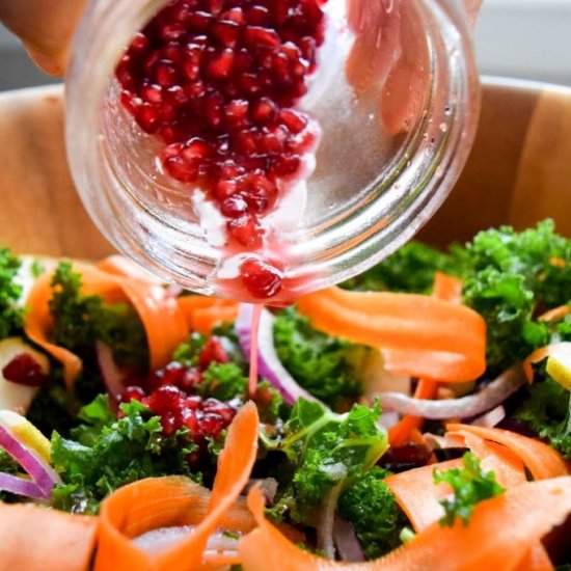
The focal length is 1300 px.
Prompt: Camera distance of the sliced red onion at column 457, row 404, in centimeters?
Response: 31.1 cm

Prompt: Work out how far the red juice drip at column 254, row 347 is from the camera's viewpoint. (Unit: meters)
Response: 0.304 m

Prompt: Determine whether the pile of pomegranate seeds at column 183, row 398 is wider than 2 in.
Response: no

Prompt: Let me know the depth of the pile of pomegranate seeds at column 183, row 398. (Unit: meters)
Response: 0.291 m

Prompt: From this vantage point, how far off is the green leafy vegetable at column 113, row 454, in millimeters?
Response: 275 mm

